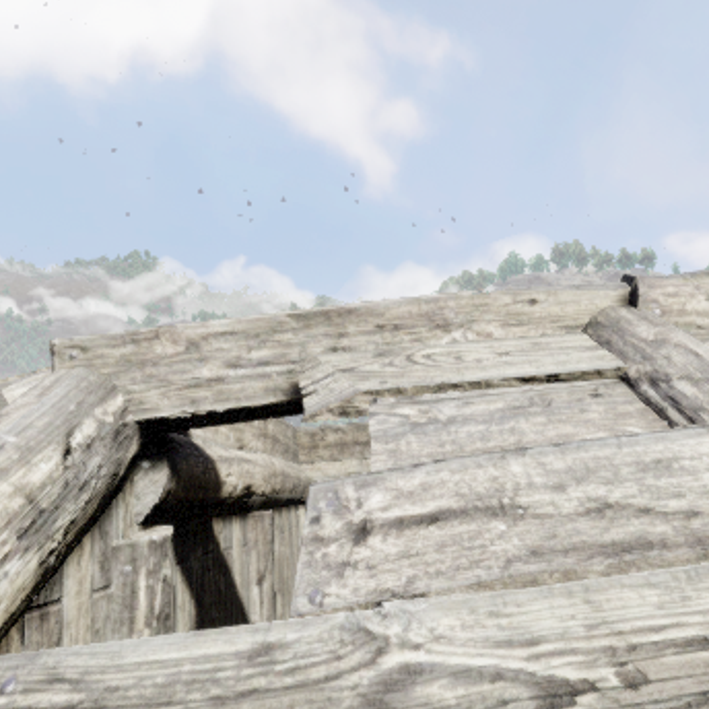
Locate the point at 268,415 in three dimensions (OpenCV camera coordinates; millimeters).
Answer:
(-397, 311, 3256)

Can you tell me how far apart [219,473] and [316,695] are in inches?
120

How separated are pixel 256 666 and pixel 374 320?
1.96 m

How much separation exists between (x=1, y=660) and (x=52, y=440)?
123 centimetres

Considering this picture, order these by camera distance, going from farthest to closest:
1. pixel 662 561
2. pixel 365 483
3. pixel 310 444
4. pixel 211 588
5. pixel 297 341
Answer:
pixel 310 444
pixel 211 588
pixel 297 341
pixel 365 483
pixel 662 561

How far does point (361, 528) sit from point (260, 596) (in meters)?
3.94

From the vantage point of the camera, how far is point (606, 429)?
6.44 ft

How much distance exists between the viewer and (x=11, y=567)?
2.00 m

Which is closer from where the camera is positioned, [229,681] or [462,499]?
[229,681]

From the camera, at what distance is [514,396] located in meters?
2.31

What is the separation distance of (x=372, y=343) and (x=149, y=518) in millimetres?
1350

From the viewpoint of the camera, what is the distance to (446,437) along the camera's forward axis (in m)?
2.05

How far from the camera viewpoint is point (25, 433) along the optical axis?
8.04ft

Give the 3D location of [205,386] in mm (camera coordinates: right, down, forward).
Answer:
(-642, 158, 3014)

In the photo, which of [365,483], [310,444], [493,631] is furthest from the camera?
[310,444]

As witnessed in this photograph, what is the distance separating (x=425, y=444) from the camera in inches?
79.8

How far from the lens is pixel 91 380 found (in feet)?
9.86

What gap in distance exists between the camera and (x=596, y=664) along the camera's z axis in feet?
3.42

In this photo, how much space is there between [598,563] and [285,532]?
18.6 feet

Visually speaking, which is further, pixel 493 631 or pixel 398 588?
pixel 398 588

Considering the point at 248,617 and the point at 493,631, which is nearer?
the point at 493,631

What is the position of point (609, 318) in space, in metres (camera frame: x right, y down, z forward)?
(1.11, -0.15, 2.76)

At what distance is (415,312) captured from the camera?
2987 millimetres
